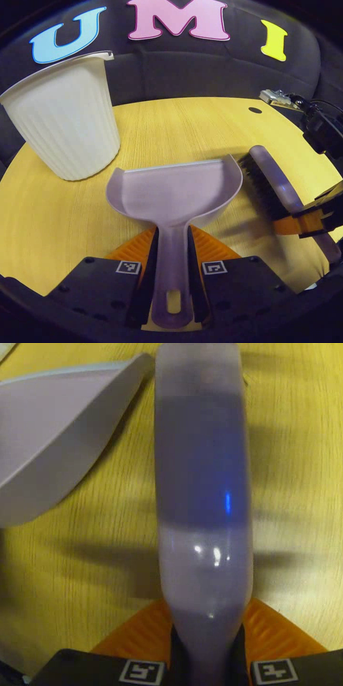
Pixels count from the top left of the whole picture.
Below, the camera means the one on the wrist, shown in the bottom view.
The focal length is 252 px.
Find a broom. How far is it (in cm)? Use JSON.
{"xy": [200, 474], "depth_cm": 9.5}
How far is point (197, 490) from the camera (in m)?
0.10
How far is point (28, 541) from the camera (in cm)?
14.8
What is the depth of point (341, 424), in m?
0.13
